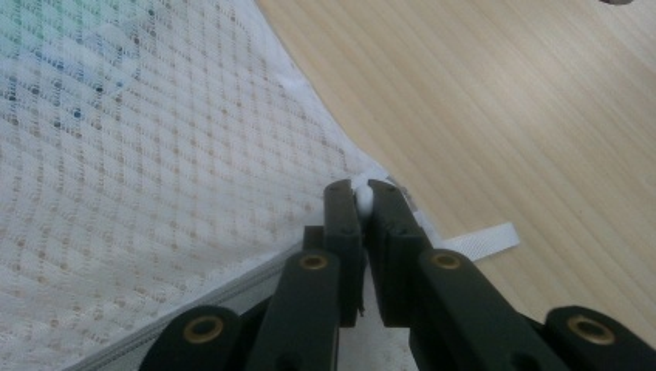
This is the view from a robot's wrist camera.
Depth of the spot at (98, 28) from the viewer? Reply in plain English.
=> From the viewpoint of this photo, the spot at (98, 28) is 13.1 cm away.
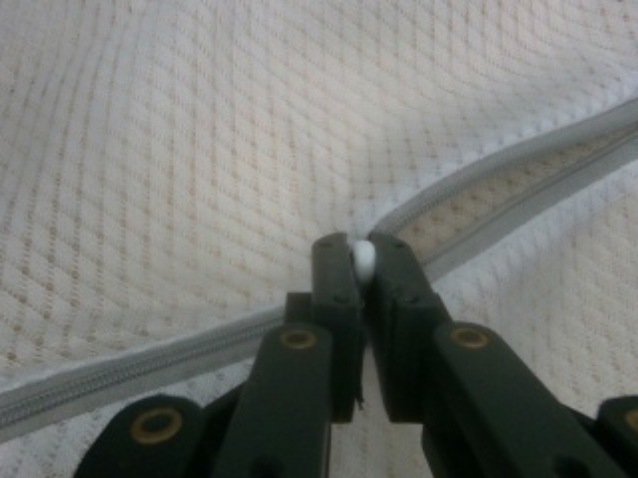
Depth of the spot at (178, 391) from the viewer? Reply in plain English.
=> From the viewpoint of this photo, the spot at (178, 391) is 9.9 cm away.
